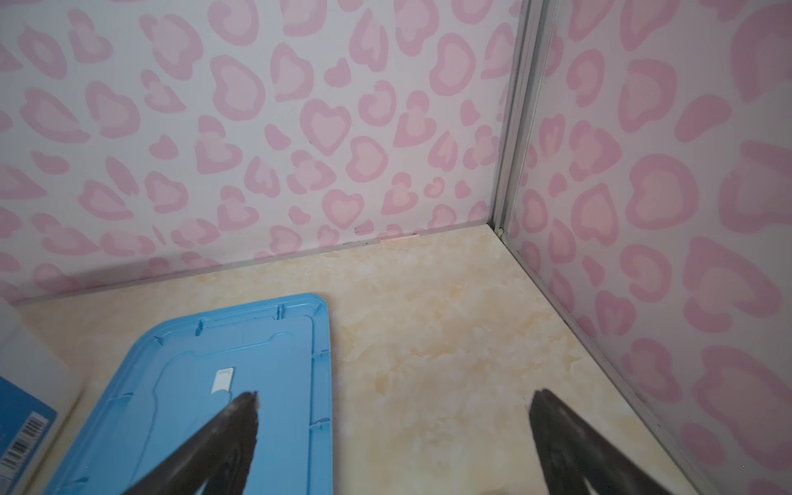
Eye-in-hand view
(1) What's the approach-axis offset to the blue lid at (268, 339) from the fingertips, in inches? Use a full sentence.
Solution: Along the tool axis, the blue lid at (268, 339) sits beyond the tool tip by 8.1 inches.
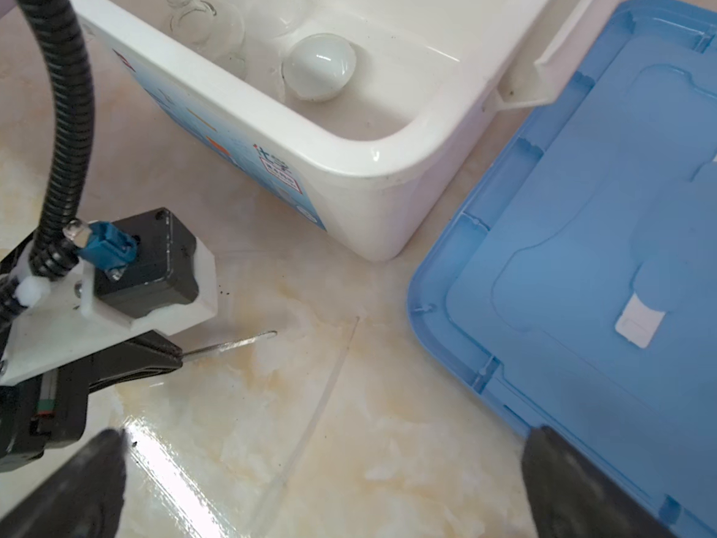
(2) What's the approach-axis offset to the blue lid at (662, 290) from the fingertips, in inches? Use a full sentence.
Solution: Along the tool axis, the blue lid at (662, 290) sits beyond the tool tip by 5.8 inches.
